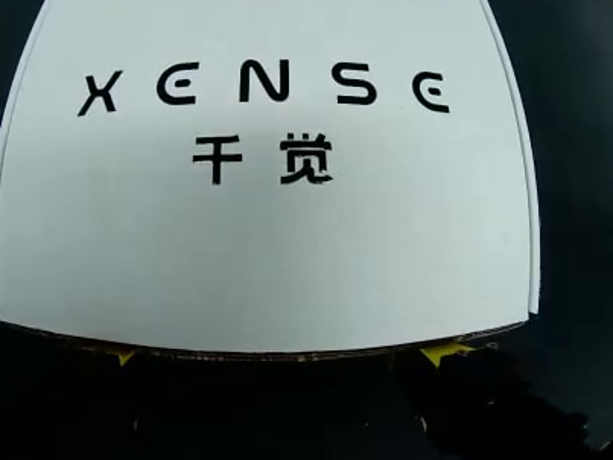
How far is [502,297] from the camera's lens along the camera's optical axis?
7.9 centimetres

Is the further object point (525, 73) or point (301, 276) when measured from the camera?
point (525, 73)

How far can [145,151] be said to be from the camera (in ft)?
0.240

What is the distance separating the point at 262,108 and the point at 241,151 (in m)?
0.013

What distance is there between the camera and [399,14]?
3.31 inches

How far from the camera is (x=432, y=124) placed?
8.2cm

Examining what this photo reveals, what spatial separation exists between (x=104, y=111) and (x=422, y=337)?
0.104 m

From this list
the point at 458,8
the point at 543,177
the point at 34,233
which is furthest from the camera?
the point at 543,177

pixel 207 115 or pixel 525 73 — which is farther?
pixel 525 73

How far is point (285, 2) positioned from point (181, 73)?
0.039 m

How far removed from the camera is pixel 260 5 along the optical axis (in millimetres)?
79

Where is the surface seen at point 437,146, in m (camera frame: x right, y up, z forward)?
(0.036, 0.022, 0.081)

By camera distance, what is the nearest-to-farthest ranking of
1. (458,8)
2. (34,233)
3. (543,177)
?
(34,233) < (458,8) < (543,177)

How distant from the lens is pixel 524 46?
0.147 m

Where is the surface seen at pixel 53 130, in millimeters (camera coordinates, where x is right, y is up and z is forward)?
(-74, 29, 70)

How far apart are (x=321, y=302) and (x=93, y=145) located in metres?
0.073

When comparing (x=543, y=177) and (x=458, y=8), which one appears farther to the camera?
(x=543, y=177)

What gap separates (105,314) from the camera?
0.225 ft

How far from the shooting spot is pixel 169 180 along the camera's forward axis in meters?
0.073

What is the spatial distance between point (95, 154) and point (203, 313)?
0.169 feet

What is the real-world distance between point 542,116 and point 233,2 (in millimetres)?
175

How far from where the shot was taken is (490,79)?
0.086 m

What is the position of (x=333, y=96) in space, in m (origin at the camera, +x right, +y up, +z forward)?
(0.008, 0.035, 0.079)
